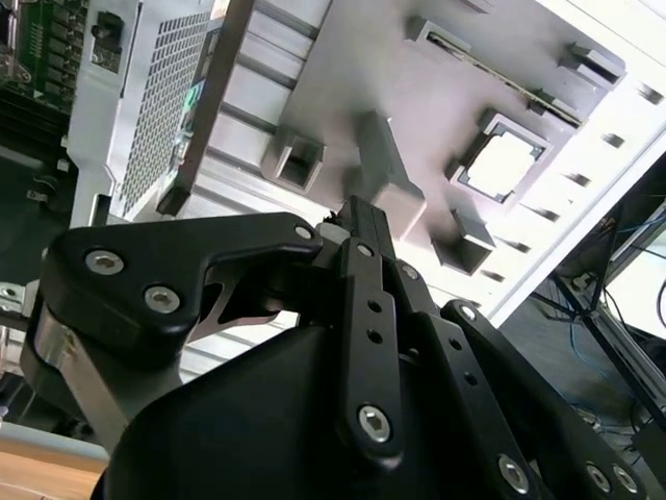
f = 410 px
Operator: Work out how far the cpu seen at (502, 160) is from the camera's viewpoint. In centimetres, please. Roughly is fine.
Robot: It's 33 cm away.
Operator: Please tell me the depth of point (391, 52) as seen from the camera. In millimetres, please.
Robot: Estimated at 301 mm.
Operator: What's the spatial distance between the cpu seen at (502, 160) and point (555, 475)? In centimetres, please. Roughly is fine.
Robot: approx 29 cm
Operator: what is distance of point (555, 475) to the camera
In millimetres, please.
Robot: I'd say 81 mm.
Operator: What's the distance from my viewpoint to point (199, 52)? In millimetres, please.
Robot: Close to 252 mm.
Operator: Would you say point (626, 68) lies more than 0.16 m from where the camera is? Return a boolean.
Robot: true
